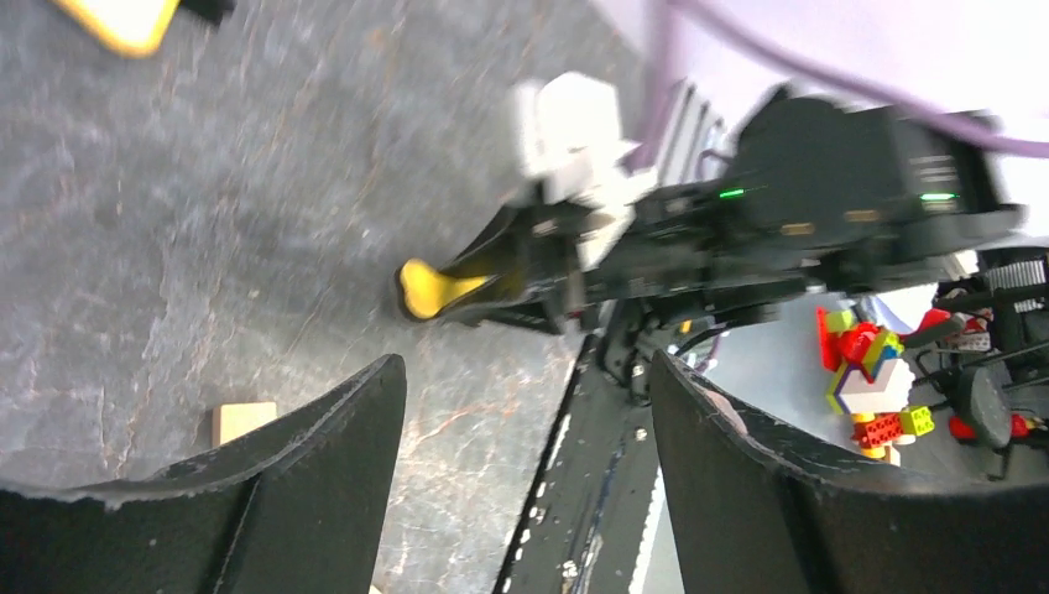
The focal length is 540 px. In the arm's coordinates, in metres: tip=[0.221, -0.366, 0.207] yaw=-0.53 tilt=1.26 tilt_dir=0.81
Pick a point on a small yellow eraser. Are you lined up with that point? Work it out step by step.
Small yellow eraser: at (238, 420)
Where the gripper would land if lowered straight down: (320, 418)
Offset right in the picture ~ -0.046 m
Offset up in the picture ~ -0.005 m
Picture right, in the arm's axes = (cos(yaw), sin(yaw)) = (cos(-0.53), sin(-0.53)) = (0.863, -0.506)
Picture up, in the arm's axes = (-sin(yaw), cos(yaw)) = (0.506, 0.863)
Move = offset right * picture right + offset up * picture up = -0.046 * (0.863, -0.506) + (-0.005) * (0.506, 0.863) = (-0.042, 0.019) m
Goal = tip + move = (0.221, -0.366) + (-0.042, 0.019) = (0.179, -0.347) m
Distance to move = sqrt((-0.042)**2 + 0.019**2) = 0.046 m
Lined up (within 0.02 m)? 0.046 >= 0.02, so no
